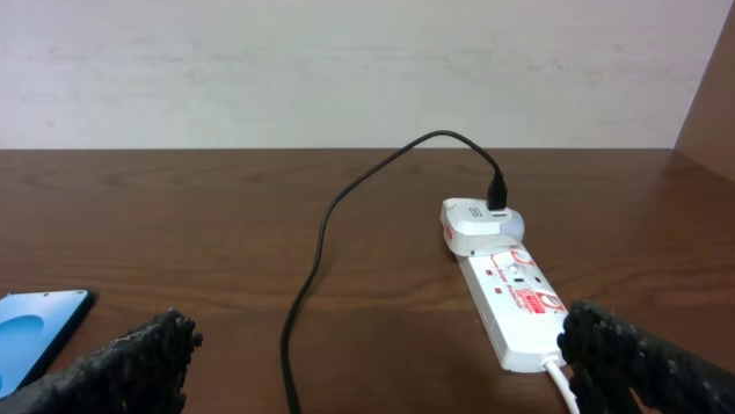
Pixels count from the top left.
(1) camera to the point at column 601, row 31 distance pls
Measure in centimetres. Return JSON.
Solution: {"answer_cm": 54.6}
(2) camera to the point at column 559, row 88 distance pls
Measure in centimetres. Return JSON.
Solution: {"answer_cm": 58.9}
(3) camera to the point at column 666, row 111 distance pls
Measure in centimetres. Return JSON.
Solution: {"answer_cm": 61.5}
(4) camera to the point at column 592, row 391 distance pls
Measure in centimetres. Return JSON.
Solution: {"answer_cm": 8.4}
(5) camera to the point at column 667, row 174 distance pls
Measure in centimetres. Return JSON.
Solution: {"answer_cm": 55.0}
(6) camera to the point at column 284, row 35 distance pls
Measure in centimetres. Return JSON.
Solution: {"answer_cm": 52.9}
